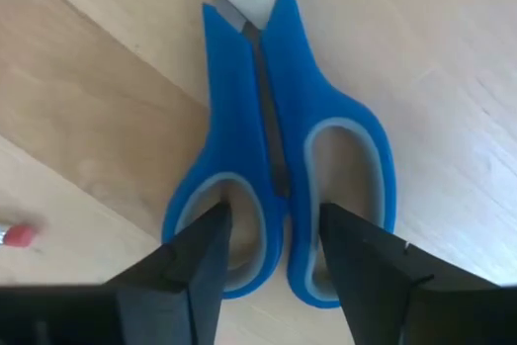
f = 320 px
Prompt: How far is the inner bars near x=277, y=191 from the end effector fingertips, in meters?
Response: 0.016 m

